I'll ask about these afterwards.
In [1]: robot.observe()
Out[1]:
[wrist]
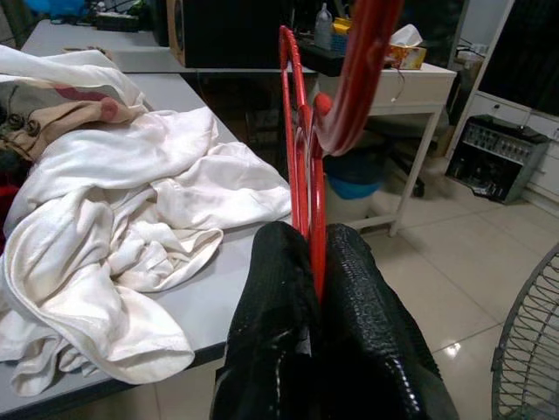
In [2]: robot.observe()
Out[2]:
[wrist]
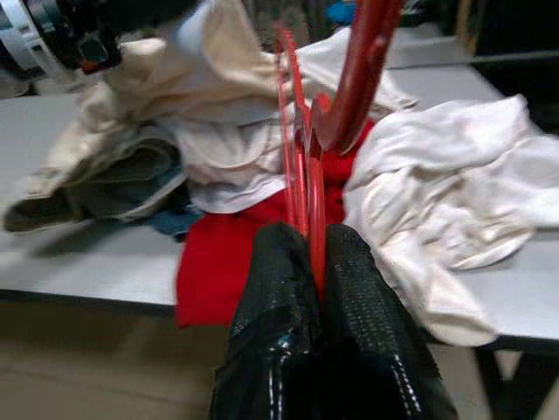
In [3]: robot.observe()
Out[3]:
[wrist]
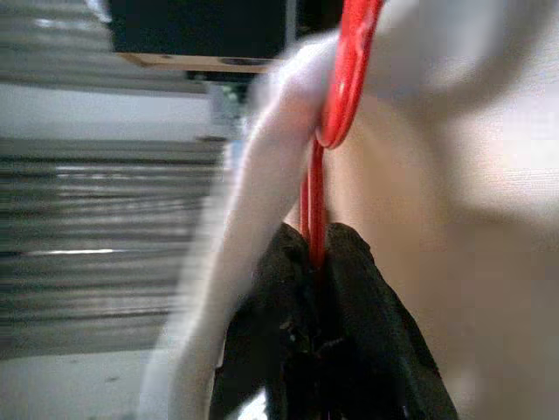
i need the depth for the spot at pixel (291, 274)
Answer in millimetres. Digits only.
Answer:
68
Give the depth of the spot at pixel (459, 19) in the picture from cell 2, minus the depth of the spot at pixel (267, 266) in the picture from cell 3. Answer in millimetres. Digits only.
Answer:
882
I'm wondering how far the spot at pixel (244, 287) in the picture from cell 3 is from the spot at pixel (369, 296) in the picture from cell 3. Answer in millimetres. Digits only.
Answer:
24
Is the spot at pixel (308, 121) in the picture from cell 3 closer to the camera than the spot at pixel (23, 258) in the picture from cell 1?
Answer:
Yes.
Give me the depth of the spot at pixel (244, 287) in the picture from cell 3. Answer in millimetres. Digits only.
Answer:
67
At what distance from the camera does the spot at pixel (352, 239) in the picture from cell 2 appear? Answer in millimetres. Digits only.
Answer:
80
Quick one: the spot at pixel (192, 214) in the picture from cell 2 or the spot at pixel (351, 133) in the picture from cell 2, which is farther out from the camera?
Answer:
spot at pixel (192, 214) in the picture from cell 2
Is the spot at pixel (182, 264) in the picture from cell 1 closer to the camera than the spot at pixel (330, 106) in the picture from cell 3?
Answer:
No.
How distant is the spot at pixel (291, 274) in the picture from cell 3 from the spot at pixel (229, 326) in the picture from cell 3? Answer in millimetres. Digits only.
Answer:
15
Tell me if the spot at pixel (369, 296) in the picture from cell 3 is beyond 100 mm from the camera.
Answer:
No.
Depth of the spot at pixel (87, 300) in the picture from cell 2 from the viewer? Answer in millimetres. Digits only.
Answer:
315
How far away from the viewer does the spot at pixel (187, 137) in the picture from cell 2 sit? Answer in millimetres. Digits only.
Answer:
342
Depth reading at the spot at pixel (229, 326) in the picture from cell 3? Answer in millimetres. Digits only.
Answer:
66
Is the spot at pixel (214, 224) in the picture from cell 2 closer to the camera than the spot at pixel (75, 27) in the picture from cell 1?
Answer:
Yes.
